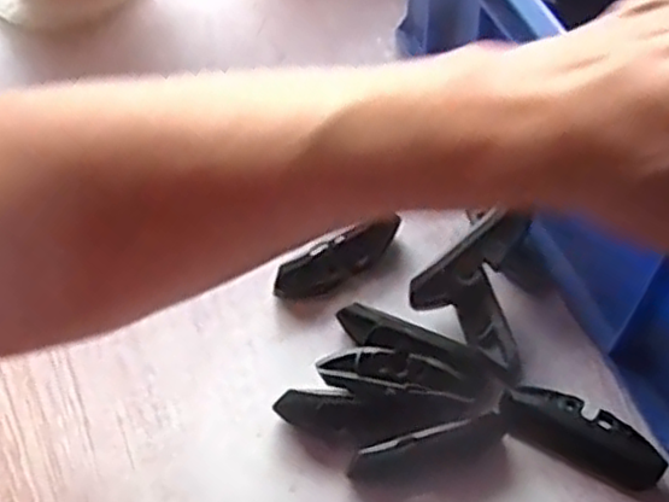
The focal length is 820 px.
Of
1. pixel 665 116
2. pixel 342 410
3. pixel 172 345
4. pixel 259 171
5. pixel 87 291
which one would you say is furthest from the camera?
pixel 172 345

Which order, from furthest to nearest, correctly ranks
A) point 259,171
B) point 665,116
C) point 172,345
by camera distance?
point 172,345, point 259,171, point 665,116

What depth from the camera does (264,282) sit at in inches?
16.27

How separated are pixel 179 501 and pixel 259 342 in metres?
0.082

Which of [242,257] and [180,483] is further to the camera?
[180,483]

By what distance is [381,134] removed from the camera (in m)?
0.228

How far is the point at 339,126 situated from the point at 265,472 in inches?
7.55

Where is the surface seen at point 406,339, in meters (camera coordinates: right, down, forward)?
(0.033, 0.041, 0.381)

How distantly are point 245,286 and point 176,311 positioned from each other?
0.036 metres

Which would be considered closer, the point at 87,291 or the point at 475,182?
the point at 475,182

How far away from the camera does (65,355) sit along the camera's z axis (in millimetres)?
392

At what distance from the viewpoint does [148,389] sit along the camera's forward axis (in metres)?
0.386

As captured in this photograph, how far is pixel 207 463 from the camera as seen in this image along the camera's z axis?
367 millimetres

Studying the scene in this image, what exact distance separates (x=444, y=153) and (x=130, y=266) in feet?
0.373

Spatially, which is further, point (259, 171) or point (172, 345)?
point (172, 345)

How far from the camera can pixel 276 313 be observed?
40.4 cm

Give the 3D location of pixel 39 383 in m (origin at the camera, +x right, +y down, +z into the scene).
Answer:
(-0.139, 0.062, 0.387)

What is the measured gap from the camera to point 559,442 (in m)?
0.361

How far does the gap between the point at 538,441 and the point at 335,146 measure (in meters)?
0.196

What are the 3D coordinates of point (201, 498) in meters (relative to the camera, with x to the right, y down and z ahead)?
(-0.058, 0.108, 0.359)

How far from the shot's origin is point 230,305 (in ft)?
1.344

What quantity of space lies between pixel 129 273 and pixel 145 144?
0.180ft

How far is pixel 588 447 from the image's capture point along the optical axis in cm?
35.7
